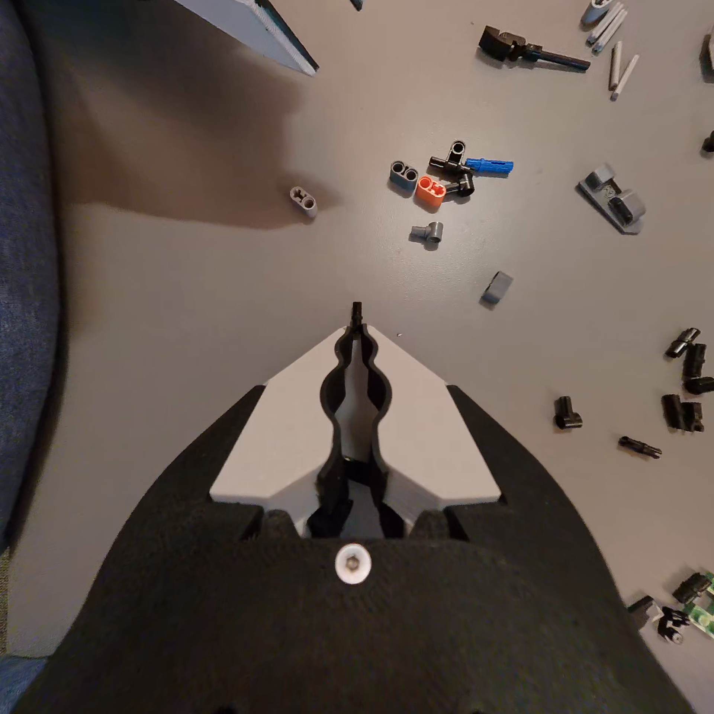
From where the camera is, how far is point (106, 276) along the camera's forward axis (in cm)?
16.4

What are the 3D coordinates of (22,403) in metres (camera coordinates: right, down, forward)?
(-0.160, 0.022, 0.144)

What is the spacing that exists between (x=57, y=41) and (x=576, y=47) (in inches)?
11.62

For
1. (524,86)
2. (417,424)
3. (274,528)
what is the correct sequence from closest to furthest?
1. (274,528)
2. (417,424)
3. (524,86)

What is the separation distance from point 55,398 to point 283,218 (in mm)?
155

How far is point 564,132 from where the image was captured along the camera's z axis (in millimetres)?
159

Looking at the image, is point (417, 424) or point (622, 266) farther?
point (622, 266)

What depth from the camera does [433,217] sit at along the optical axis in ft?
0.523

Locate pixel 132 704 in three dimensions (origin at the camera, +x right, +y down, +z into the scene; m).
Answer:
(-0.027, 0.042, 0.036)

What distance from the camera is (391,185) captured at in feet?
0.531

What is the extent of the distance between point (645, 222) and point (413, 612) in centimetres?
20.7

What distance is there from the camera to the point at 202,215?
16.5 centimetres

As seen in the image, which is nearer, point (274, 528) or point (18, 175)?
point (274, 528)

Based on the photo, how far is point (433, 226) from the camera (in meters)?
0.151

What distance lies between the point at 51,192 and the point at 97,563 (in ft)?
0.665

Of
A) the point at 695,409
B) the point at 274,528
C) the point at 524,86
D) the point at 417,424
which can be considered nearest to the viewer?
the point at 274,528

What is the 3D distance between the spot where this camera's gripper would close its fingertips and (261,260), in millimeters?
65

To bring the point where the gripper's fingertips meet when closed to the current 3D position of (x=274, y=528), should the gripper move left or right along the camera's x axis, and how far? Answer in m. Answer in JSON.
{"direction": "left", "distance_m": 0.016}

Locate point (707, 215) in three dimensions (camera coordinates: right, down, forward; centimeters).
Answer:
(17.8, -7.2, 15.2)

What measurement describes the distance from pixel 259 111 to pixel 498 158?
134mm

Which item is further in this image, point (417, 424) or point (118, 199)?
point (118, 199)

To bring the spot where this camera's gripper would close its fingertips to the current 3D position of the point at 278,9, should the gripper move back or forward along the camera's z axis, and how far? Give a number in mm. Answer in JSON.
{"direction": "forward", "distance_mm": 19}

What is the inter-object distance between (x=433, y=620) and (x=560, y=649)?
0.017m

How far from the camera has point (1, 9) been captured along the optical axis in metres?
0.155

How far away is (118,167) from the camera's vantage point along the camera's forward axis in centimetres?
16.9

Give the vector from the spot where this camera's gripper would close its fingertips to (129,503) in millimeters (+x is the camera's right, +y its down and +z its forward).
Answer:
(-118, 90, 2)

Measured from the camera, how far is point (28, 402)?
146 millimetres
